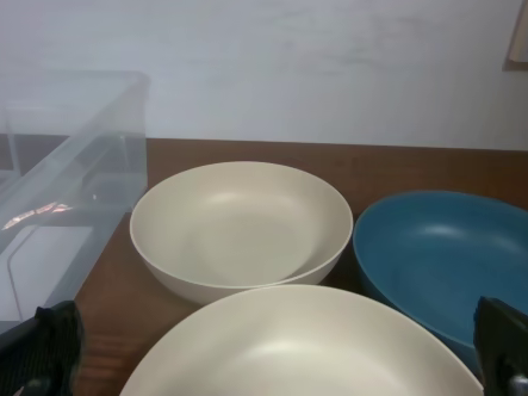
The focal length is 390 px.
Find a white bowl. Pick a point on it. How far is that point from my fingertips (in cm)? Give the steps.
Where the fingertips would meet: pixel (268, 321), depth ≈ 9.5 cm
White bowl: pixel (242, 223), depth ≈ 42.5 cm
Forward = object depth − fingertip depth = 42.5 − 9.5 = 33.0 cm
Right of the fingertips ≈ -2.9 cm
Down from the fingertips ≈ 1.3 cm
Distance = √(forward² + right² + down²) = √(33.0² + (-2.9)² + 1.3²) = 33.2 cm
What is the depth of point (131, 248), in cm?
38.4
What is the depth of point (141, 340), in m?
0.291
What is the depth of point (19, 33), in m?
0.564
